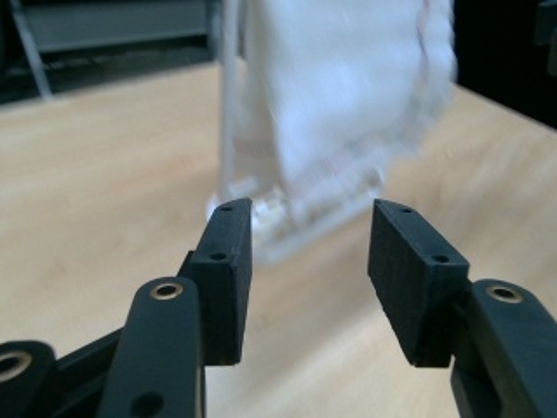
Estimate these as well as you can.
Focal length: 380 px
Q: How far from the camera would you say the towel @ (342,86) is in mm? Roughly is fine. Reply in plain English.
A: Looks like 195 mm.
Q: Camera-to-spot at pixel (336,326) range in mm? Roughly is fine. Reply in plain English.
A: Maybe 242 mm.
Q: camera to the spot at pixel (536,147) distance pls
I need it in mm. Roughly is fine. Reply in plain English.
A: Looks like 442 mm.
Q: dist the towel @ (342,86) to the spot at pixel (416,180) in mm? Roughly is fine. Reply in plain English.
A: The distance is about 204 mm.
Q: farther from camera: the spot at pixel (14,37) or the spot at pixel (347,361)? Reply in plain English.
A: The spot at pixel (14,37), it's more distant.
Q: Please report the distance between the lens and the spot at pixel (211,56). I need it in mm. Roughly is fine. Reply in plain English.
A: About 1781 mm from the camera.
Q: Is the camera closer to the spot at pixel (416,180) than to the spot at pixel (93,21)? True or false?
A: true
